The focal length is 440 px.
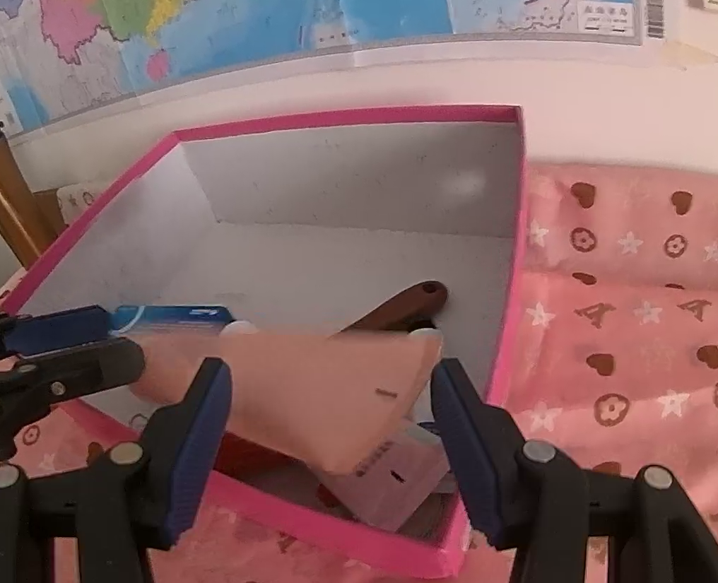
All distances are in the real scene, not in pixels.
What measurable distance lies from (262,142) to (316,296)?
5.05 inches

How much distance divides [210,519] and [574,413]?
20.5 cm

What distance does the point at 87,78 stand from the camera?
37.7 centimetres

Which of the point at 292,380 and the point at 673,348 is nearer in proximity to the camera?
the point at 292,380

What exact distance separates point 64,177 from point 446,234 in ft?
1.806

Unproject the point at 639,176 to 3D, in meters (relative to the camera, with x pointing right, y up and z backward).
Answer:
(0.201, 0.077, -0.255)

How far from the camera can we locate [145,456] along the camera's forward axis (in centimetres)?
7.4

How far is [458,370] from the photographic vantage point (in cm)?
11.1

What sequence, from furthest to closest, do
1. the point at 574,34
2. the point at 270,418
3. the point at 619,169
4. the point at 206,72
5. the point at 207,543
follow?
the point at 206,72 → the point at 619,169 → the point at 574,34 → the point at 207,543 → the point at 270,418

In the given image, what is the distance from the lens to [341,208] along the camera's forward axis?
0.347m

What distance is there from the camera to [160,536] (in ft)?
0.206

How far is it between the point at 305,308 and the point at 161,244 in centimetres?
15.0

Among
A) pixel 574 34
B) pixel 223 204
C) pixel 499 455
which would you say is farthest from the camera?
pixel 223 204

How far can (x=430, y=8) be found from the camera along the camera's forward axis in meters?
0.244

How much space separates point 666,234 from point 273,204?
32.5 centimetres

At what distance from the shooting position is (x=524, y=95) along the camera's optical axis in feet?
0.875

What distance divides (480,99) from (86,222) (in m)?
0.304

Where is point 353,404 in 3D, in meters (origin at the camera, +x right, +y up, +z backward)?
(-0.001, -0.030, -0.114)

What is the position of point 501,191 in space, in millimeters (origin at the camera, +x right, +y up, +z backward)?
(98, 67, -281)

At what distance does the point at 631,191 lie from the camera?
258 millimetres

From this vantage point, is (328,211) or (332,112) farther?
(328,211)

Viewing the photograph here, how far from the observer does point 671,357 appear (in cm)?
21.3

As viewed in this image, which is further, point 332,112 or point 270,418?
point 332,112
